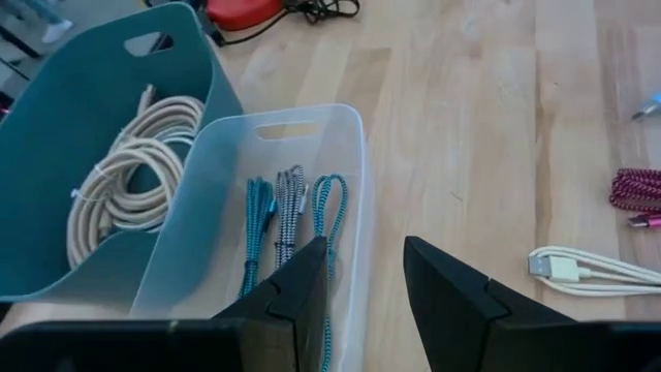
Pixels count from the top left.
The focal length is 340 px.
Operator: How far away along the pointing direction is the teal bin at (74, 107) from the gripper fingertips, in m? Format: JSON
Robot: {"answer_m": 0.277}
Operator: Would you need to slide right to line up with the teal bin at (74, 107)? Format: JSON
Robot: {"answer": false}
